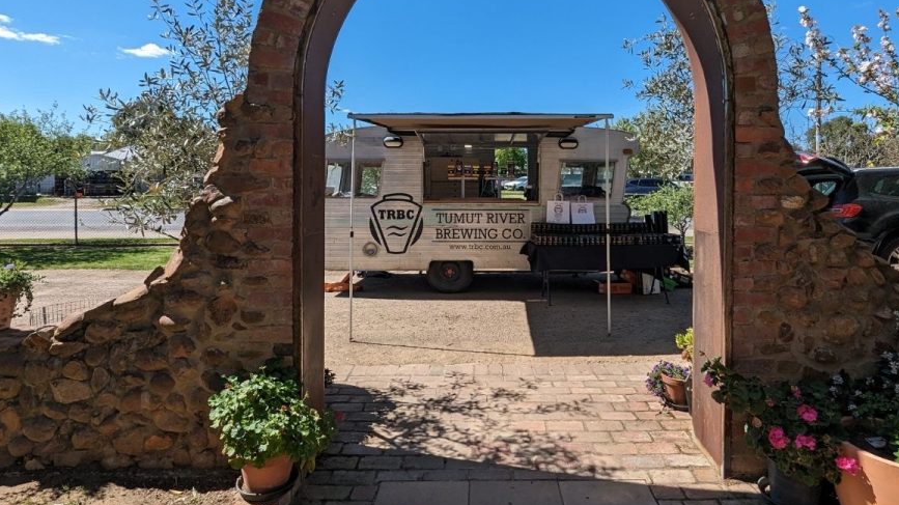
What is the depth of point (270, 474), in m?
2.689
